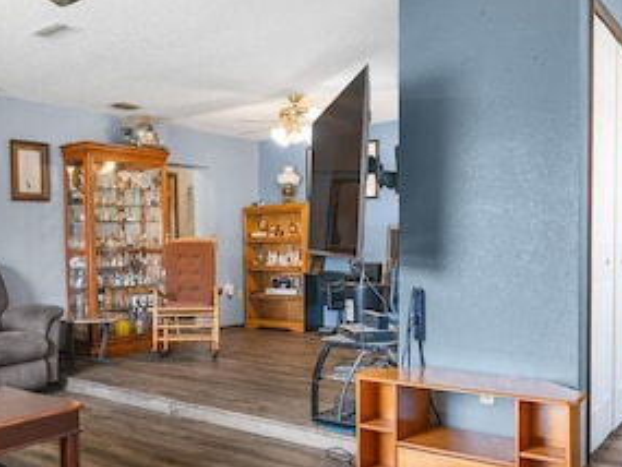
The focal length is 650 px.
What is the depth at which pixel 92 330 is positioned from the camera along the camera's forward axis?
601 cm

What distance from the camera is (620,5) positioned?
11.9 feet

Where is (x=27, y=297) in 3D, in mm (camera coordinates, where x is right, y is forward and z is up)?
(-2694, 5833, -608)

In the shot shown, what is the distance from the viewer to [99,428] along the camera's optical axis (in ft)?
13.0

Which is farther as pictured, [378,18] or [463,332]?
[378,18]

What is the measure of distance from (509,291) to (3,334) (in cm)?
355

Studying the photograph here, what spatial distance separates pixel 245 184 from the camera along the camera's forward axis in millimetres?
8477

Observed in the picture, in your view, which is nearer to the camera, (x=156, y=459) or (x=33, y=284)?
(x=156, y=459)

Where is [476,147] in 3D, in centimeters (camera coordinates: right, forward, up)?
(76, 316, 41)

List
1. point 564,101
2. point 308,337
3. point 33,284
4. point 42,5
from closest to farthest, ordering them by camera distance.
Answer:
point 564,101 → point 42,5 → point 33,284 → point 308,337

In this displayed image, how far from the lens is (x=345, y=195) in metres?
3.20

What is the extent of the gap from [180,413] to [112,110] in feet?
11.9

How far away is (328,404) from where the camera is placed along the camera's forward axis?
4271mm

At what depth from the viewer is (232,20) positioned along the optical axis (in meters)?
4.07

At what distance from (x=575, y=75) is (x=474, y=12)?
1.85ft

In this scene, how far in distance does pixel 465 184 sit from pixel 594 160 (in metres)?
0.58

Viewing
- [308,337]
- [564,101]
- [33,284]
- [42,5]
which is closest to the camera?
[564,101]

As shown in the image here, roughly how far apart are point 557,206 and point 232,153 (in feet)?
19.0

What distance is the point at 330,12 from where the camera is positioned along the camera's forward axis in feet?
13.1

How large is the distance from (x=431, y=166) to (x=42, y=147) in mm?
4237

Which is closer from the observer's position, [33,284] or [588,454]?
[588,454]

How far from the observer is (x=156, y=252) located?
22.3 feet

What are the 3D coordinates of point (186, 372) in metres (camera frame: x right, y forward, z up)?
(-1.05, 5.29, -1.15)
